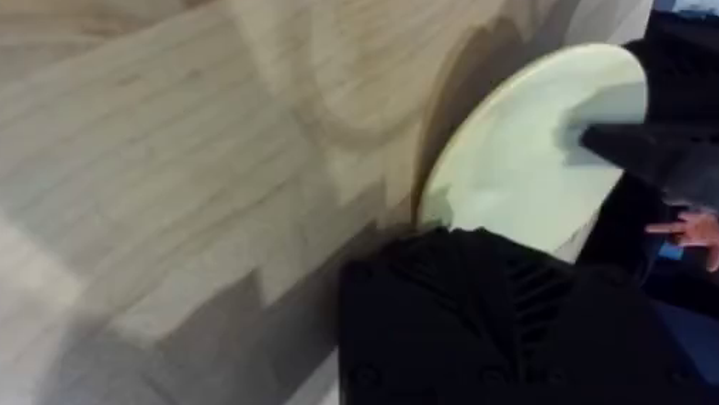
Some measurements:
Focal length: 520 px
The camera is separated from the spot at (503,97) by 18.4 centimetres.
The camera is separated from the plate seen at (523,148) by 20.0 centimetres.
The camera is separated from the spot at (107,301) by 9.0 centimetres.
